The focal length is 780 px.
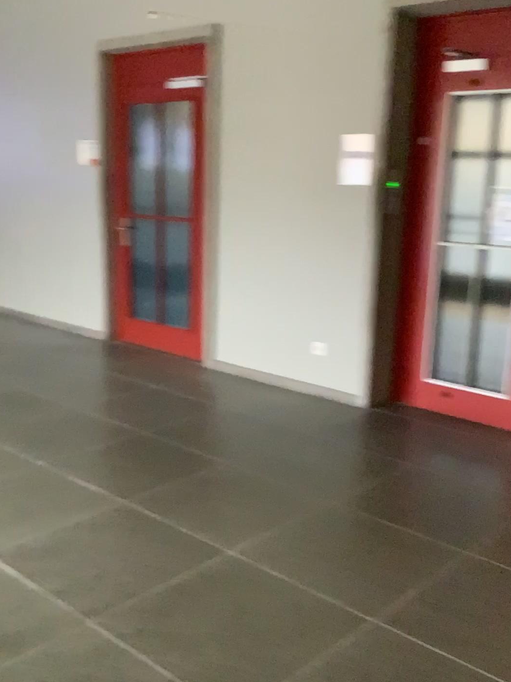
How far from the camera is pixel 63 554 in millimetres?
3029

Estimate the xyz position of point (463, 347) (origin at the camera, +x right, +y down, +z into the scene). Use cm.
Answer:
(130, 4, 493)

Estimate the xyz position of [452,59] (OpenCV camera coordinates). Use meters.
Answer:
(1.15, -1.65, 4.62)

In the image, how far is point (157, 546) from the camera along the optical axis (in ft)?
10.2

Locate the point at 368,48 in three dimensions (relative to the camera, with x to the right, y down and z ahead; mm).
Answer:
(680, -1757, 4730)

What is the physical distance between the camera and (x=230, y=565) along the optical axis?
299cm

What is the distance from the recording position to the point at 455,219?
15.7 feet

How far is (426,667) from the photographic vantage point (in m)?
2.41

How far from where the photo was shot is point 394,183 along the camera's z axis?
4.80 m

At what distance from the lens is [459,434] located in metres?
4.61

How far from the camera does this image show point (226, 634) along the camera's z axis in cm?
254

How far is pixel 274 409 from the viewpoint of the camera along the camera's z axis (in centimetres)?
495

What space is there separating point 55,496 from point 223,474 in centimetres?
83

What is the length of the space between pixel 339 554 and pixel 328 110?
2976 mm

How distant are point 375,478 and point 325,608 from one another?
126 cm
